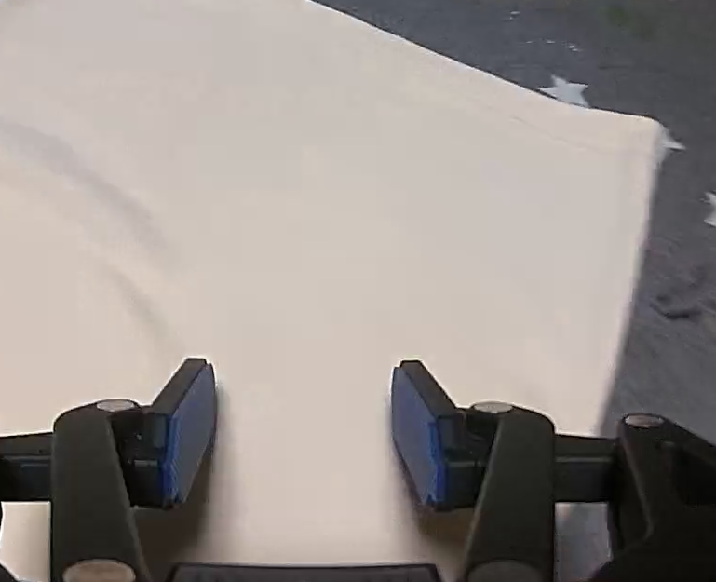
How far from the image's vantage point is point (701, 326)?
229 mm

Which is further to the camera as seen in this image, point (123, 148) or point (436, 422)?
point (123, 148)

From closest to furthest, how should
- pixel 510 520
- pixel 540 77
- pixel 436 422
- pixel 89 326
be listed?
pixel 510 520 < pixel 436 422 < pixel 89 326 < pixel 540 77

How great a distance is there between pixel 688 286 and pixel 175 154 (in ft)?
0.63

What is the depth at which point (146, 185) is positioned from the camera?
215 millimetres

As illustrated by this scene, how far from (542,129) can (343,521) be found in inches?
6.84

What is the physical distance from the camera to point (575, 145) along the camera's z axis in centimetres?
26.1

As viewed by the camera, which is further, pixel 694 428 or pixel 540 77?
pixel 540 77

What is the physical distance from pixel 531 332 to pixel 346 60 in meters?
0.13

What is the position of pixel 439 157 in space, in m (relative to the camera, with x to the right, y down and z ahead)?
(0.029, -0.046, 0.241)

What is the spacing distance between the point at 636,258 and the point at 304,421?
0.14 meters

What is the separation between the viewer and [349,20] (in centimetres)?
28.3

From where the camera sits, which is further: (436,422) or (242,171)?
(242,171)

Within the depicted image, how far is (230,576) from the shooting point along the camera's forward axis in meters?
0.06

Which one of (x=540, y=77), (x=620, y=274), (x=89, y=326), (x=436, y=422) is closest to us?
(x=436, y=422)

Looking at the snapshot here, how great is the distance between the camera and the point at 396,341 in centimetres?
19.4

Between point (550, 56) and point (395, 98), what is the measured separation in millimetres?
106

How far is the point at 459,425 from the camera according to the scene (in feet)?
0.35

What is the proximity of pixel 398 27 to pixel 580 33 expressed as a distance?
0.10 m

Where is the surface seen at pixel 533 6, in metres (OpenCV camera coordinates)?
(0.097, -0.150, 0.343)

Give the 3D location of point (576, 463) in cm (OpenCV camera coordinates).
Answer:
(3.0, 2.4, 9.0)

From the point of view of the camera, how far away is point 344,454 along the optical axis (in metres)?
0.17

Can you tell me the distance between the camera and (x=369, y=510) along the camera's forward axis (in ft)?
0.55
